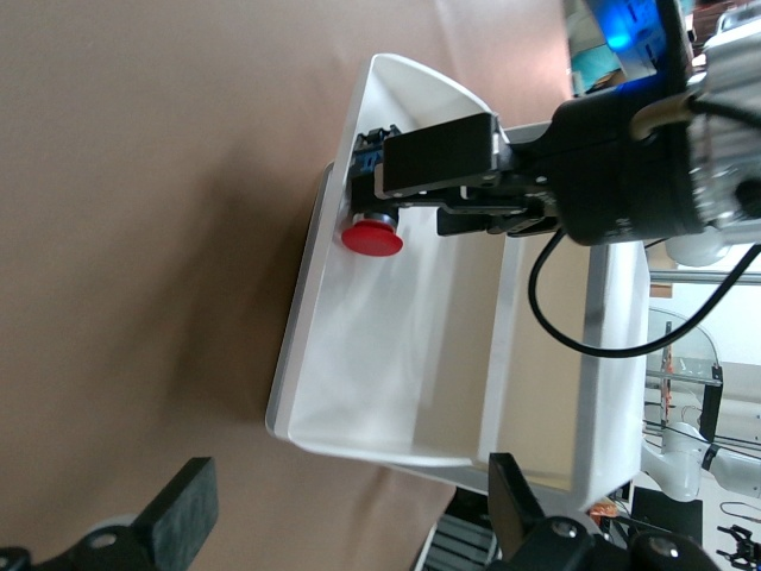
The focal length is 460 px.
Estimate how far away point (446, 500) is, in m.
0.79
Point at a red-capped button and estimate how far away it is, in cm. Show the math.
Position in the image: (371, 237)
Edge pixels: (341, 238), (400, 238)
Apparent span = 400 − 341 = 59 px
Real span ≈ 3.8 cm
Depth = focal length × real span / apparent span = 460 × 3.8 / 59 = 29.6 cm
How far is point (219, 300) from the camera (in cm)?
39.3
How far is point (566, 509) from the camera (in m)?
0.28
